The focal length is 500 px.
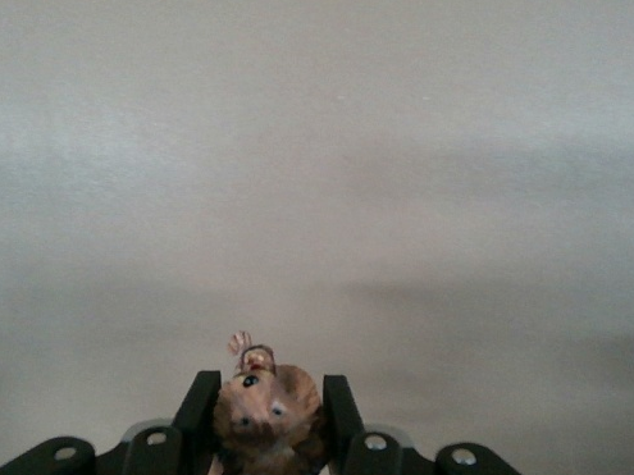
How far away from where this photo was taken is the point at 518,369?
302 mm

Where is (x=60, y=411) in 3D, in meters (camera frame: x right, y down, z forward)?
(-0.163, 0.111, 0.310)

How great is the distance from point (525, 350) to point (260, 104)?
213 millimetres

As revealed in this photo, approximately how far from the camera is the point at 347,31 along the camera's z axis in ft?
0.895

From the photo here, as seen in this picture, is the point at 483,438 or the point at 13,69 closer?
the point at 13,69

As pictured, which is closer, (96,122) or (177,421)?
(177,421)

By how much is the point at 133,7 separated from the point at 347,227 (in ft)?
0.566

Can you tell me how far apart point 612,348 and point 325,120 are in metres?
0.218

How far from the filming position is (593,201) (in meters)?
0.286

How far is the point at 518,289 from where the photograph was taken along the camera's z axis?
29.5cm

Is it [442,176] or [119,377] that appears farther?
[119,377]

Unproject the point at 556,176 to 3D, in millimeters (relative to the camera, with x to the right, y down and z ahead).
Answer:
(136, -35, 284)

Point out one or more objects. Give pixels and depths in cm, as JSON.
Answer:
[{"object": "lion statue", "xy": [264, 421], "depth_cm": 12.3}]

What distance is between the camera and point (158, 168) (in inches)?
11.23

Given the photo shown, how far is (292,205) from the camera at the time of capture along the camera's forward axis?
28.8 centimetres

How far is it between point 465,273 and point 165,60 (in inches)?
8.31

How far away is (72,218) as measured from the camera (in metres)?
0.290

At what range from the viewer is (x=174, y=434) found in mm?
118
